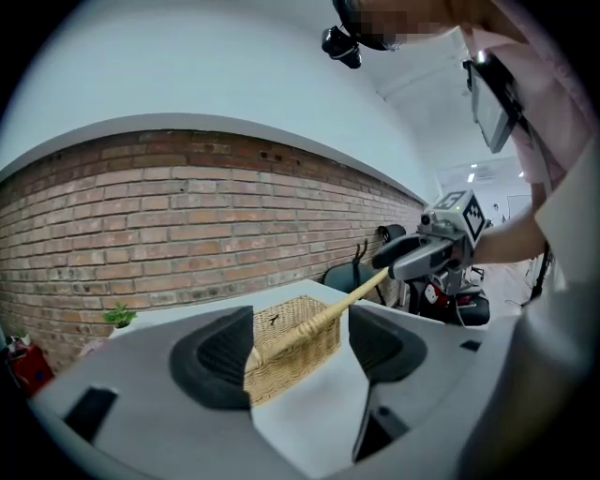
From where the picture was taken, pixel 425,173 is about 212.9 cm away.
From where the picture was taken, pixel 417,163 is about 181.8 cm away.
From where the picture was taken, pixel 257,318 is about 26.1 cm away.
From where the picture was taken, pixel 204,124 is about 37.7 cm away.
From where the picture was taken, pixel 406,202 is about 163.1 cm away.
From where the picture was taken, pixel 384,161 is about 101.0 cm away.
